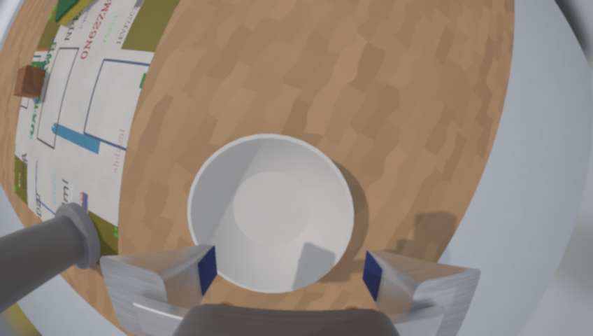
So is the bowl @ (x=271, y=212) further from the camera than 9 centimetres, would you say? Yes
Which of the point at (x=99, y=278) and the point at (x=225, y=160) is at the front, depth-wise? point at (x=225, y=160)
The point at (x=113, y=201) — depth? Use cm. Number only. 19.4
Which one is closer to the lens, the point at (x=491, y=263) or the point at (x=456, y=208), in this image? point at (x=456, y=208)
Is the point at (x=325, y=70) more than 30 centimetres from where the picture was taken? No
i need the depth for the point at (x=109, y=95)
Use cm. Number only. 18.4
